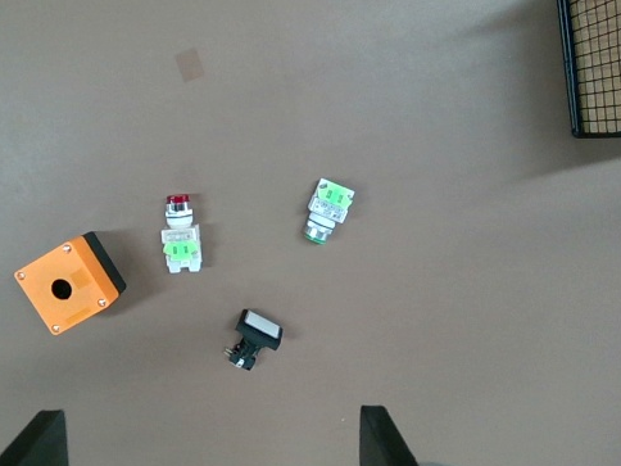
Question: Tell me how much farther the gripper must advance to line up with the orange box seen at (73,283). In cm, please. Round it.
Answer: 33

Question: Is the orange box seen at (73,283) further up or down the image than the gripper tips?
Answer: up

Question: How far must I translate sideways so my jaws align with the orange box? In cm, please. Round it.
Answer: left by 17

